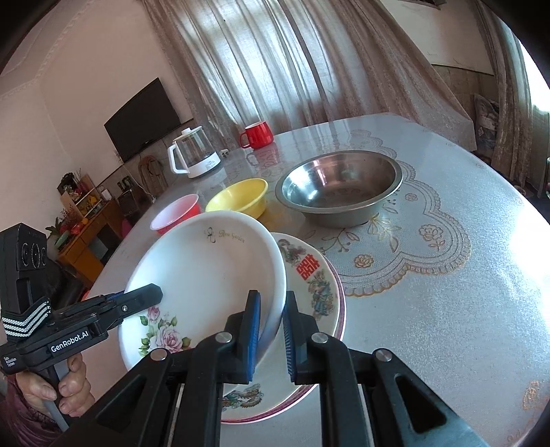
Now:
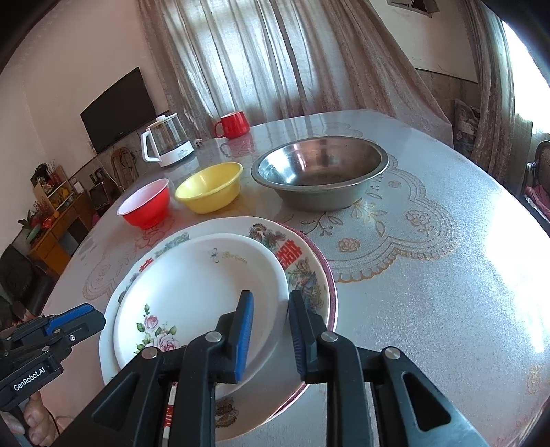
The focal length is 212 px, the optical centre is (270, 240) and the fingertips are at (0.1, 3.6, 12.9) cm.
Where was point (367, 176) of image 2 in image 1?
[382, 195]
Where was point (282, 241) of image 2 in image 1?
[303, 255]
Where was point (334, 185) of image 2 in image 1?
[350, 207]
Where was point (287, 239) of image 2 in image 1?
[307, 253]
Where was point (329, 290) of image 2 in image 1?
[339, 298]
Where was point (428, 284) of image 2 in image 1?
[433, 299]
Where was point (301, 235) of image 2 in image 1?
[320, 251]
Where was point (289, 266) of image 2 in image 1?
[309, 277]
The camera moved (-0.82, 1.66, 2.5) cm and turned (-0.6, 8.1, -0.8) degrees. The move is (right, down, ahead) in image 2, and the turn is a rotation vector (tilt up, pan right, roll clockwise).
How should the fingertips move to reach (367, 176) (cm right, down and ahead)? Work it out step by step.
Same point in image 1: (382, 195)
Lens distortion: too large to triangulate
Estimated depth ≈ 18.7 cm
Right of the camera ≈ 9.6 cm
Down from the camera ≈ -6.3 cm
From the fingertips = (right, down, depth) − fingertips = (9.6, -6.3, 18.7) − (0.1, 3.6, 12.9) = (9.5, -9.9, 5.8) cm
Between the fingers? no
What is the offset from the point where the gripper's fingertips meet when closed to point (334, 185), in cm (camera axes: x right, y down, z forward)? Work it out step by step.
Same point in image 1: (350, 207)
Lens distortion: small
Without the rotation = (350, 207) rotated by (0.6, -8.1, 0.8) degrees = (318, 207)
Parallax in y = 207 − 185 = 22 px
Pixels from centre = 207 − 240 = -33 px
Depth = (focal length × move down − pixels from centre × move ahead) ÷ parallax = (212 × 1.66 − (-33) × 2.5) ÷ 22 = (351.92 − (-82.5)) ÷ 22 = 434.42 ÷ 22 = 19.7 cm
Right of the camera ≈ 6.3 cm
Down from the camera ≈ -5.4 cm
From the fingertips = (right, down, depth) − fingertips = (6.3, -5.4, 19.7) − (0.1, 3.6, 12.9) = (6.2, -9.0, 6.8) cm
Between the fingers? no
